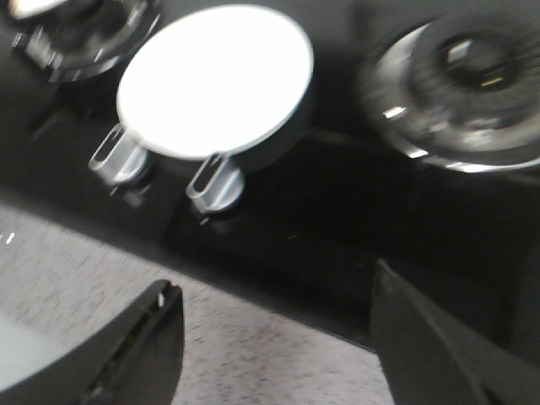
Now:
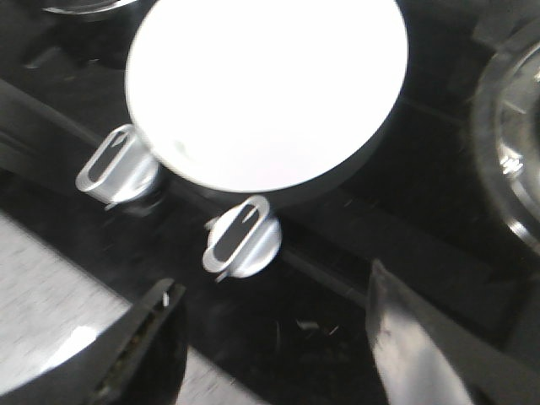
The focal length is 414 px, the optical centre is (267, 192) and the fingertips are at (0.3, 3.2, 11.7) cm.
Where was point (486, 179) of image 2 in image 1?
[374, 122]
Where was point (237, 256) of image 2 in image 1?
[210, 188]
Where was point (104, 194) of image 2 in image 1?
[108, 174]
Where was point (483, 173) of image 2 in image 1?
[372, 119]
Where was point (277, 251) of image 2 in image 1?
[242, 191]
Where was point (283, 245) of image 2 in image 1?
[247, 190]
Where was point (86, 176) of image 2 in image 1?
[94, 159]
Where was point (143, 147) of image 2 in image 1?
[133, 142]
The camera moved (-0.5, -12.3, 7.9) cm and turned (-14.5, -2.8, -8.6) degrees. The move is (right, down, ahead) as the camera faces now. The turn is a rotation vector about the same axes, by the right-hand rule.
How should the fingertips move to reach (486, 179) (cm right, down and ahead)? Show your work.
Match in image 1: (374, 122)
Lens distortion: small
Corrected for the turn = (374, 122) rotated by (14.5, 2.8, 8.6) degrees = (423, 26)
Shift in y = 26 − 179 = -153 px
Pixels from centre = 26 − 192 = -166 px
Depth = (focal length × move down − pixels from centre × move ahead) / shift = (414 × (-12.3) − (-166) × 7.9) / (-153) = (-5092.2 − (-1311.4)) / (-153) = -3780.8 / (-153) = 24.7 cm
Right of the camera ≈ 12.9 cm
Down from the camera ≈ -0.8 cm
Offset = (right, down, depth) − fingertips = (12.9, -0.8, 24.7) − (0.3, 3.2, 11.7) = (12.6, -4.0, 13.0) cm
Between the fingers? no
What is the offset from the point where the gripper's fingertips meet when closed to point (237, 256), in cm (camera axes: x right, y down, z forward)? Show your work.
Match in image 1: (210, 188)
Lens distortion: small
Corrected for the turn = (210, 188) rotated by (14.5, 2.8, 8.6) degrees = (238, 74)
Shift in y = 74 − 256 = -182 px
Pixels from centre = 74 − 192 = -118 px
Depth = (focal length × move down − pixels from centre × move ahead) / shift = (414 × (-12.3) − (-118) × 7.9) / (-182) = (-5092.2 − (-932.2)) / (-182) = -4160 / (-182) = 22.9 cm
Right of the camera = (x − centre x) × depth / focal length = (237 − 267) × 22.9 / 414 = -1.7 cm
Down from the camera = (y − centre y) × depth / focal length = (256 − 192) × 22.9 / 414 = 3.5 cm
Offset = (right, down, depth) − fingertips = (-1.7, 3.5, 22.9) − (0.3, 3.2, 11.7) = (-2.0, 0.3, 11.2) cm
Between the fingers? no
